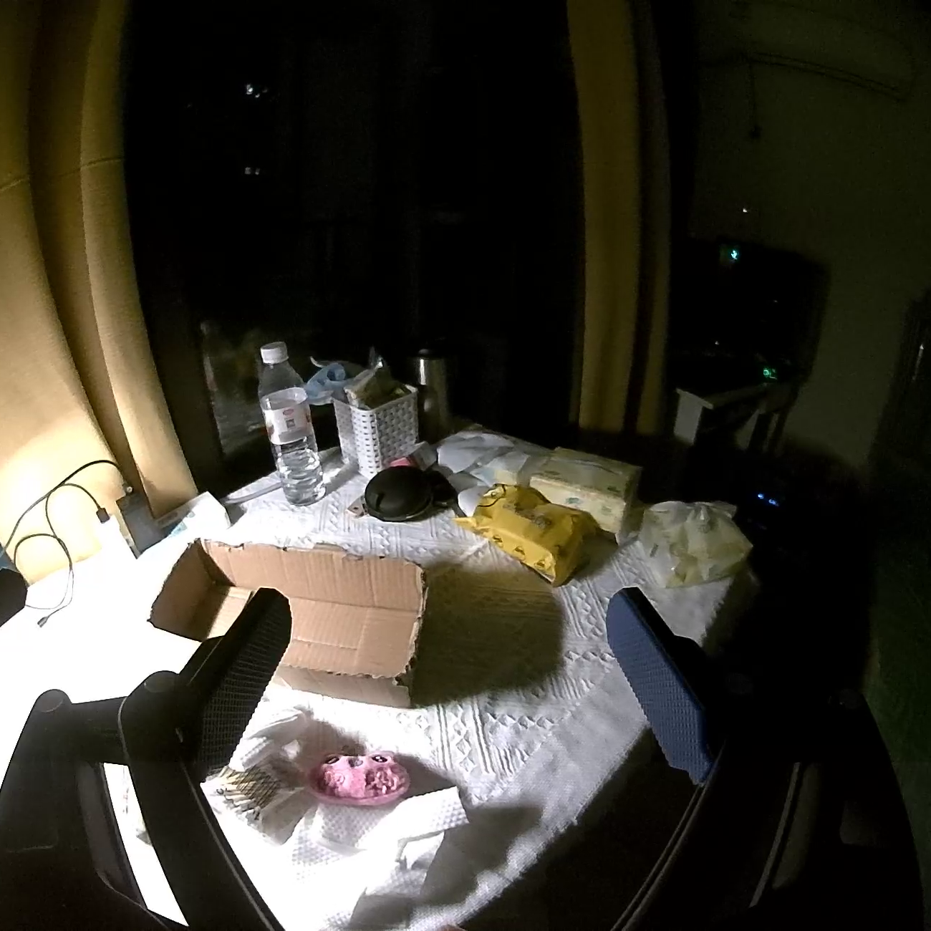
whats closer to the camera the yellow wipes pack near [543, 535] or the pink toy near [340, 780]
The pink toy is nearer the lens.
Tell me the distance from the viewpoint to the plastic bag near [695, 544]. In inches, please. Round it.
That's 18 inches.
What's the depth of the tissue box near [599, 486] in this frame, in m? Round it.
That's 0.50 metres.
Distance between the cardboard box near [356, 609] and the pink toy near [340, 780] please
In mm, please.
It's about 201 millimetres.
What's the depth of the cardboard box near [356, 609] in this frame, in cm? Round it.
Looks like 44 centimetres.
